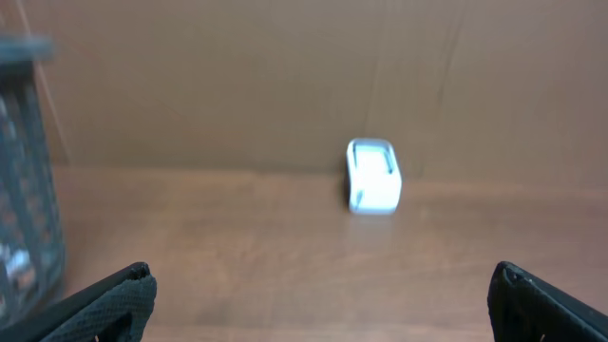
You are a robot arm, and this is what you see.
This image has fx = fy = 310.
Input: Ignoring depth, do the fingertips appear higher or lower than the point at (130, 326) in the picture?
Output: higher
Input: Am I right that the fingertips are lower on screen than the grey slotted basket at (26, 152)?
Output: yes
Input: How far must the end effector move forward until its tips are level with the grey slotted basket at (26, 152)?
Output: 18.9 cm
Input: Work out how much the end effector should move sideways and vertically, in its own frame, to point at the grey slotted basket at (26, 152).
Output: 25.7 cm to the left, 3.6 cm down
